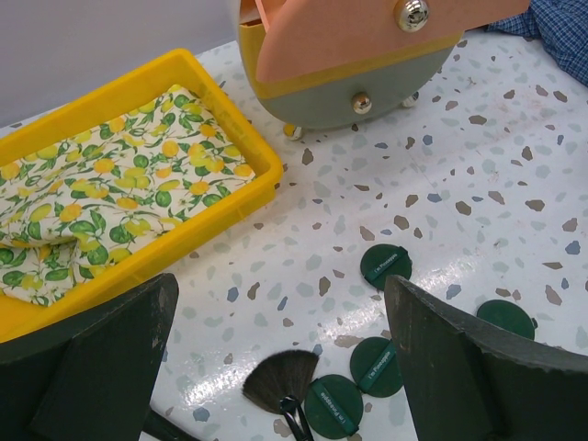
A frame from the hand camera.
- Work out whether the spot at pixel x=342, y=428 or the spot at pixel x=66, y=180 is the more distant one.
(A) the spot at pixel x=342, y=428
(B) the spot at pixel x=66, y=180
- B
- Work out whether the spot at pixel x=322, y=417 or the spot at pixel x=186, y=22 is the more distant one.
(A) the spot at pixel x=322, y=417
(B) the spot at pixel x=186, y=22
- B
- Where along the depth axis is the spot at pixel x=472, y=161, counting from the camera?
(A) 157 cm
(B) 81 cm
(C) 42 cm
- C
- depth of the spot at pixel x=49, y=258
(A) 39 cm
(B) 85 cm
- A
- I want to know how far the spot at pixel x=102, y=102 is from the camera.
(A) 242 cm
(B) 78 cm
(C) 137 cm
(D) 44 cm
- D
